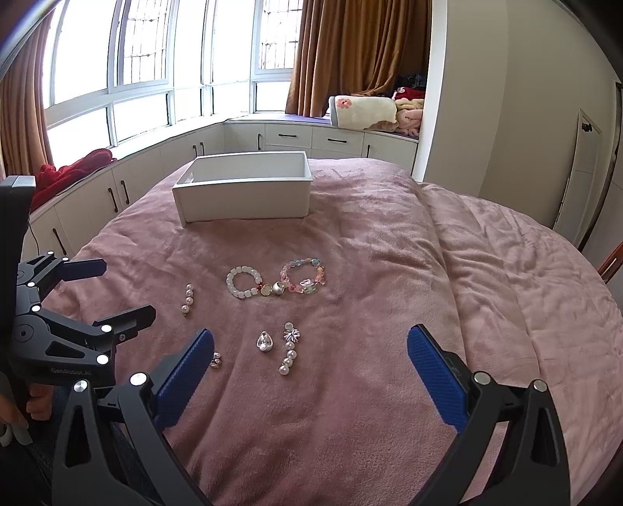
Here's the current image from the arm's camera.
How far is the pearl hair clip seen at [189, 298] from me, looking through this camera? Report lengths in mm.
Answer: Roughly 326mm
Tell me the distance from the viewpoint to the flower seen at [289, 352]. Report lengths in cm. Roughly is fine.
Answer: Roughly 27cm
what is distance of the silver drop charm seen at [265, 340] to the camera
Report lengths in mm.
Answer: Roughly 279mm
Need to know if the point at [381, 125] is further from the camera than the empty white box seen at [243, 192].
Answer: Yes
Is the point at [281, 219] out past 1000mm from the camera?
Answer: No
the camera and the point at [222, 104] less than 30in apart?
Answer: No
